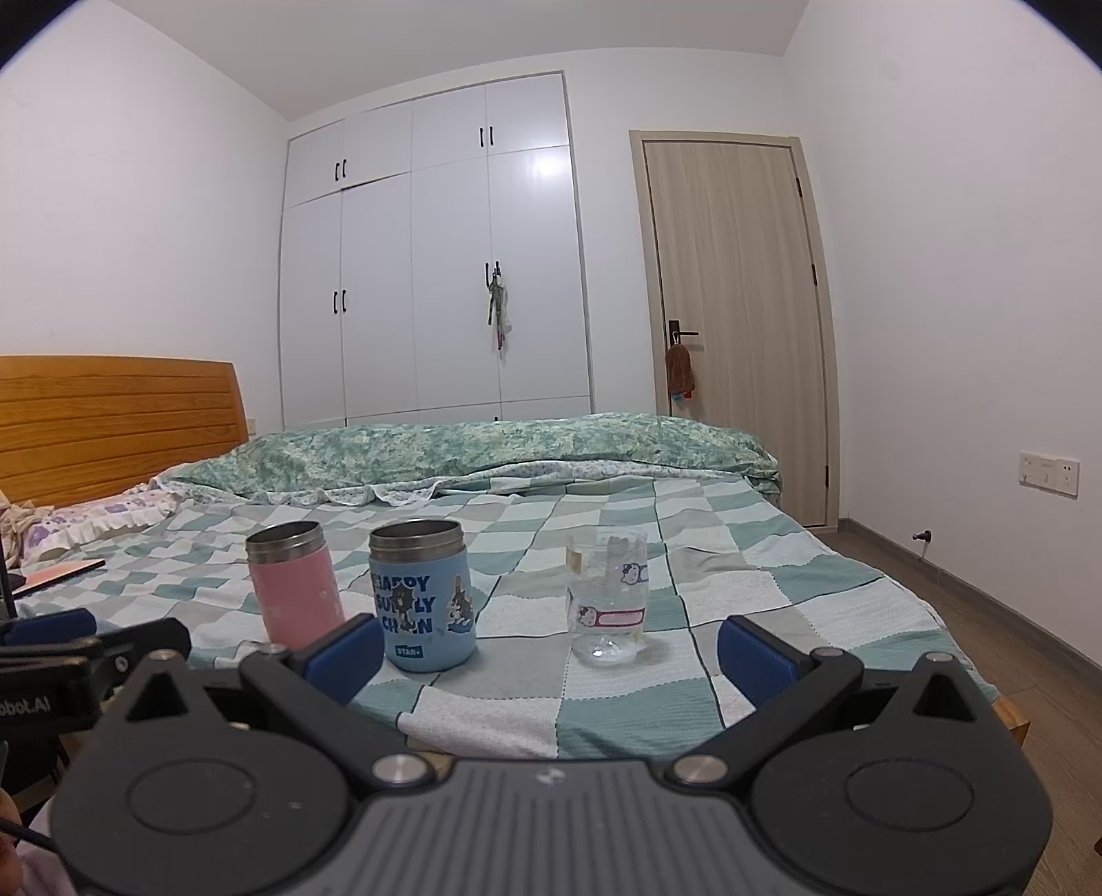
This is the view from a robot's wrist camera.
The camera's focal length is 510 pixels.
Estimate depth: the blue steel cup seen at (419, 558). Use cm. Answer in a sentence.
It's about 36.0 centimeters away.

Could a parallel gripper set to 13 centimeters close around the blue steel cup seen at (419, 558)? Return a boolean.
True

